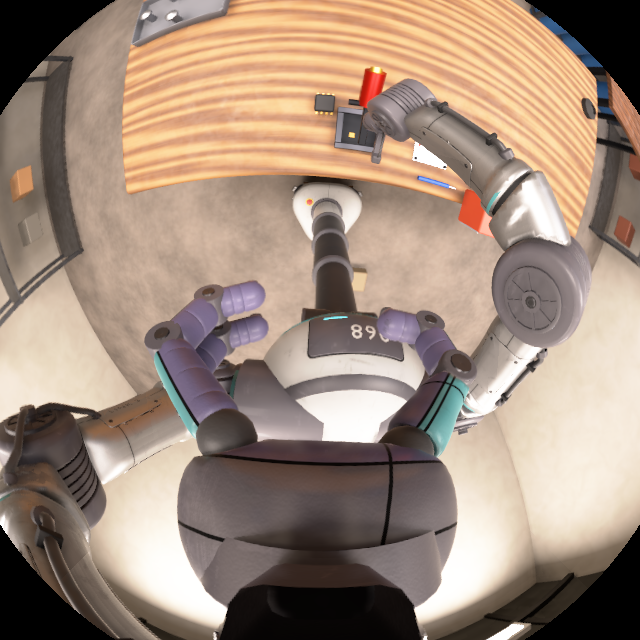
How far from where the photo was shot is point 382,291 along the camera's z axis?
6.201 ft

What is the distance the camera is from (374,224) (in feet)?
5.012

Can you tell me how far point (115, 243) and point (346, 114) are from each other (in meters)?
2.303

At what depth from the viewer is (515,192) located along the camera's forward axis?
0.099 meters

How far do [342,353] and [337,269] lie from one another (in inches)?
13.92

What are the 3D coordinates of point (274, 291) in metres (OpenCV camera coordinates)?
(-0.384, -0.241, 1.898)

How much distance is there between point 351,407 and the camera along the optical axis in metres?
0.229

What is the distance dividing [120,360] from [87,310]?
100.3 cm

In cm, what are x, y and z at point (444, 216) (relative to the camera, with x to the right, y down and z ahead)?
(94.9, -78.9, 144.5)

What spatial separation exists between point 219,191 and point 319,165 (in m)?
1.123

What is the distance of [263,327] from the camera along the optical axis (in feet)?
0.278

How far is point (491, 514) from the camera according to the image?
1953 millimetres

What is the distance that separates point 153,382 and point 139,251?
2355 millimetres

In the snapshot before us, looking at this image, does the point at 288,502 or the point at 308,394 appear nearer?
the point at 288,502

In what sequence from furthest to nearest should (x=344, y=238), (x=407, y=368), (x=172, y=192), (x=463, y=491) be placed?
(x=463, y=491) > (x=172, y=192) > (x=344, y=238) > (x=407, y=368)

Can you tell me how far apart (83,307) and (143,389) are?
1.835 meters

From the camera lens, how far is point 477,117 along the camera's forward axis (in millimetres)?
427

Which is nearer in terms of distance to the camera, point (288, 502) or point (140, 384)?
point (288, 502)

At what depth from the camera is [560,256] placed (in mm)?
83

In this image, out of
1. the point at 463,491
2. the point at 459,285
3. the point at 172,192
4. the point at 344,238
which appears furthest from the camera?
the point at 463,491

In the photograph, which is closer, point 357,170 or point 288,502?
point 288,502

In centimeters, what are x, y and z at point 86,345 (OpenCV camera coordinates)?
(-341.8, 37.3, 208.3)

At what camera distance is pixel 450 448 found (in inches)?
119.66
